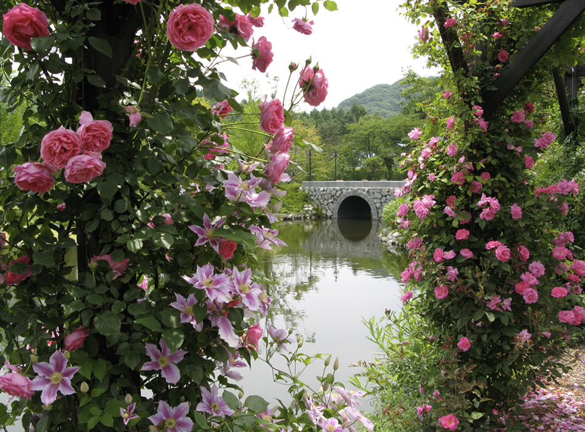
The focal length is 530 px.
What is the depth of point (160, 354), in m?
1.359
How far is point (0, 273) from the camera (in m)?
1.363
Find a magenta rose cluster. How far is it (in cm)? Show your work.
Location: (67, 155)
Endpoints: (19, 186), (112, 127)
Span in the image = √((112 − 19)² + (186 − 127)²) = 110 px
Actual span ≈ 27.1 cm
Distance from the camera = focal length × actual span ÷ span in the image = 530 × 27.1 ÷ 110 = 130.6 cm
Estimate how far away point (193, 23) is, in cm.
132.2
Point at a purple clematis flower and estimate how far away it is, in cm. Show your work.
Location: (53, 378)
Endpoints: (43, 403), (63, 353)
Span in the image = √((63 − 43)² + (403 − 353)²) = 54 px
Actual span ≈ 13.2 cm
Distance from the camera = focal length × actual span ÷ span in the image = 530 × 13.2 ÷ 54 = 129.6 cm
